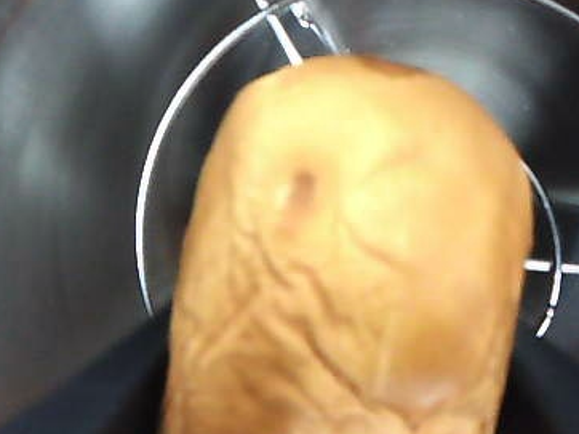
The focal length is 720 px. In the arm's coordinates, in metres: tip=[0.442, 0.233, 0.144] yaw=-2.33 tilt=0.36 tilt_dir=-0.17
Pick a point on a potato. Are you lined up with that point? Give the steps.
Potato: at (347, 297)
Going straight down, the gripper lands at: (332, 316)
Error right in the picture ≈ 0.010 m
Error up in the picture ≈ 0.016 m
Picture right, in the arm's axes = (cos(yaw), sin(yaw)) = (cos(-2.33), sin(-2.33)) = (-0.688, -0.725)
Picture up, in the arm's axes = (-sin(yaw), cos(yaw)) = (0.725, -0.688)
Move = error right × picture right + error up × picture up = 0.010 × (-0.688, -0.725) + 0.016 × (0.725, -0.688) = (0.005, -0.018) m
Goal = tip + move = (0.442, 0.233) + (0.005, -0.018) = (0.447, 0.215) m
Length of the move = √(0.005² + (-0.018)²) = 0.019 m
Lined up (within 0.02 m)? 0.019 < 0.02, so yes
